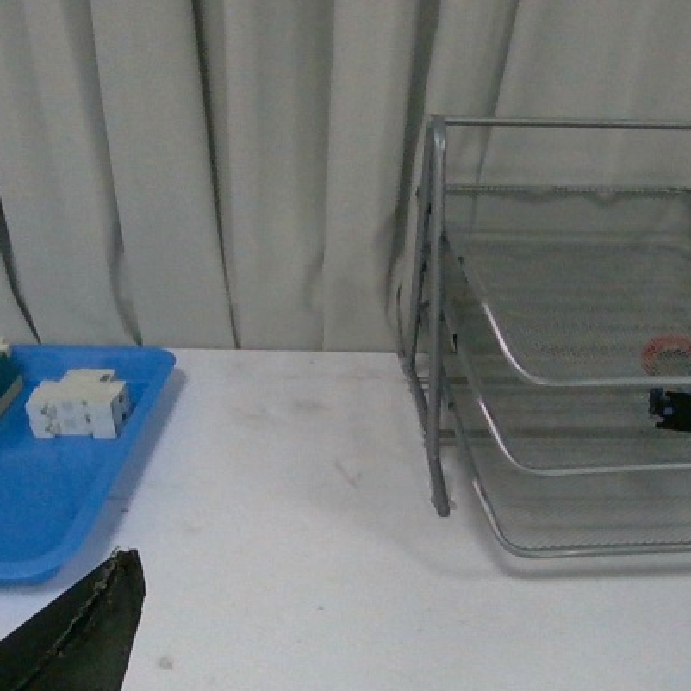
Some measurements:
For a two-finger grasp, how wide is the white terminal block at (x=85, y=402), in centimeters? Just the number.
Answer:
8.3
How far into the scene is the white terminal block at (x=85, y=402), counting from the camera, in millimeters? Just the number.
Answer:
566
